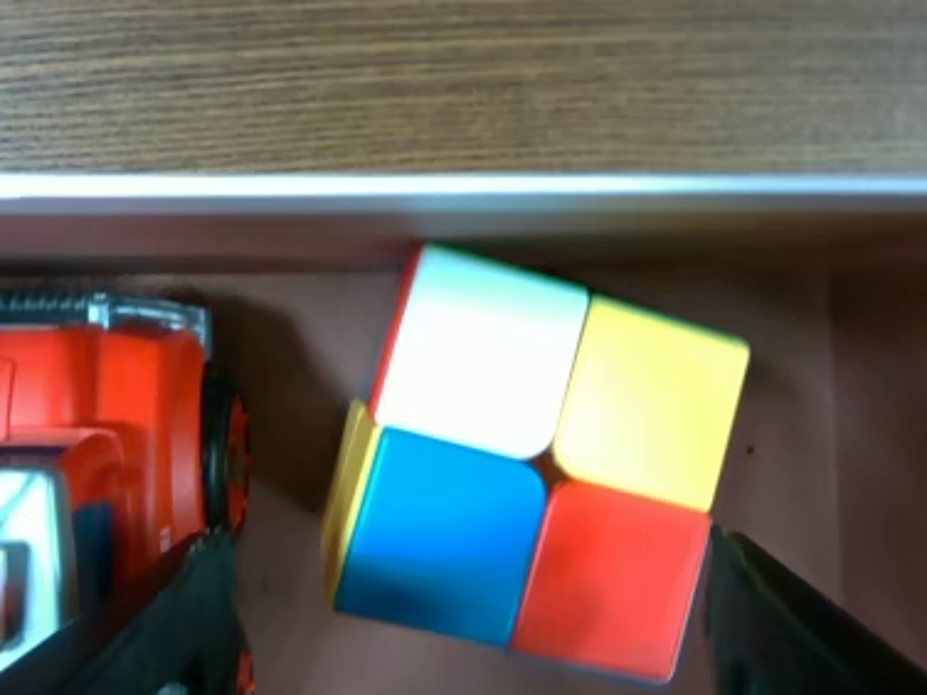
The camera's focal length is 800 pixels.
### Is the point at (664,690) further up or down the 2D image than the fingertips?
down

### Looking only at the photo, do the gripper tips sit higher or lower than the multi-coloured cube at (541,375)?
lower

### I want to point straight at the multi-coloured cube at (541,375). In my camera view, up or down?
up

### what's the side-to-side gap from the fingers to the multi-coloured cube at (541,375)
10 millimetres to the right

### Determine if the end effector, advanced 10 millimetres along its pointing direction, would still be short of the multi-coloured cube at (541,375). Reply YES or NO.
YES

